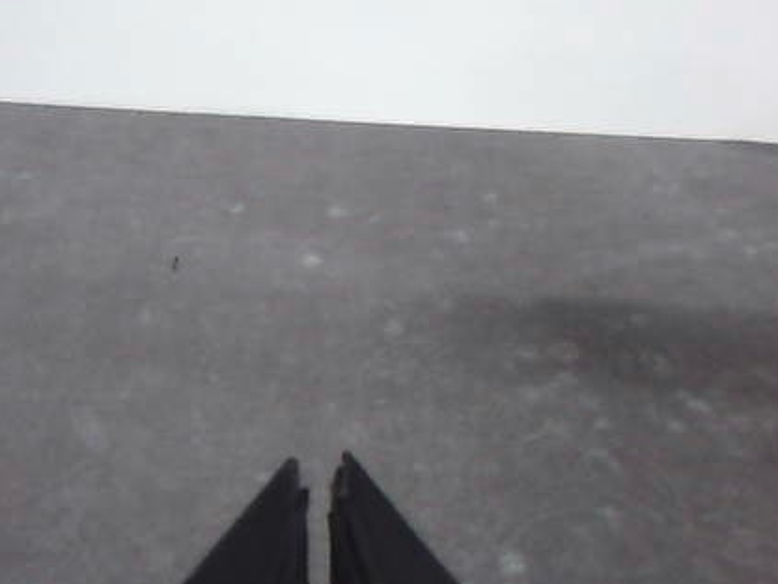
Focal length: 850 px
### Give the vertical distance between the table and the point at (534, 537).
0.0 centimetres

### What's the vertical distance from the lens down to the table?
22.0 centimetres

